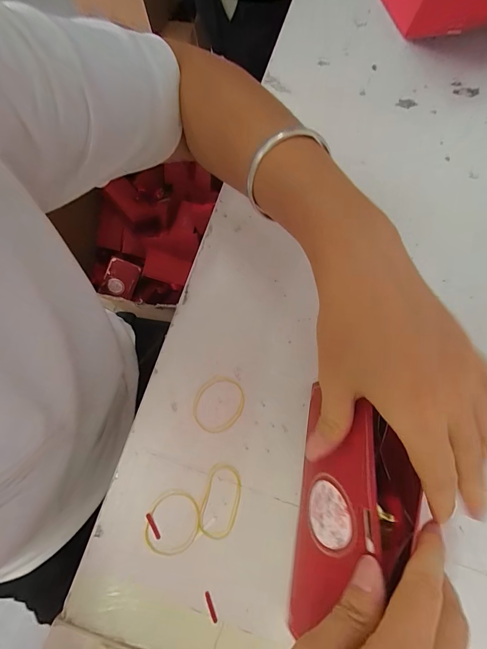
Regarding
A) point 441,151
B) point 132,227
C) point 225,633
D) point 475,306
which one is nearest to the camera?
point 225,633

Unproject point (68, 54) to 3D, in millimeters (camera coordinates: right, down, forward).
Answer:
(-94, -146, 184)

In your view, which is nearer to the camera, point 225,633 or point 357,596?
point 357,596

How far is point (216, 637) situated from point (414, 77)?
20.10 inches

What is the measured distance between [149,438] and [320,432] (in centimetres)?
14.2

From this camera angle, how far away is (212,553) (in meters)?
0.240

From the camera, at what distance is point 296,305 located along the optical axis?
27.6 cm

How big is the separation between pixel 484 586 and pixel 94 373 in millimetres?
336

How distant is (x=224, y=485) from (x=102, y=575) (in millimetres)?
102

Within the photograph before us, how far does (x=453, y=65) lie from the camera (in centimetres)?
31.5

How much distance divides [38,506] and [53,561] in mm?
143

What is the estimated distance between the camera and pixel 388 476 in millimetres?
185

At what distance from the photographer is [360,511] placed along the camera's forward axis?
167 mm

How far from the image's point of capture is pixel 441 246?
0.296m

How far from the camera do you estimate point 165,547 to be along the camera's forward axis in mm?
243

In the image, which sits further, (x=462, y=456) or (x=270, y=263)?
(x=270, y=263)

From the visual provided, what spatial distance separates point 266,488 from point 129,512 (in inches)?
4.00

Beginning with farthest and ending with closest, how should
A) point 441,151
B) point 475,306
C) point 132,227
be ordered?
point 132,227 > point 441,151 > point 475,306

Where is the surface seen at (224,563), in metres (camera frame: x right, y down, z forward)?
(-0.012, 0.169, 0.238)

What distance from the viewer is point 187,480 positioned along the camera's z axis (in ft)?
0.828

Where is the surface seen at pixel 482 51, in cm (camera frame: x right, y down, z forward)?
(24.2, -27.6, 31.3)

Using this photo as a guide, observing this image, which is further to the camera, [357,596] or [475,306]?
[475,306]

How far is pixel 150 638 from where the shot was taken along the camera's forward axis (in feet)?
0.753
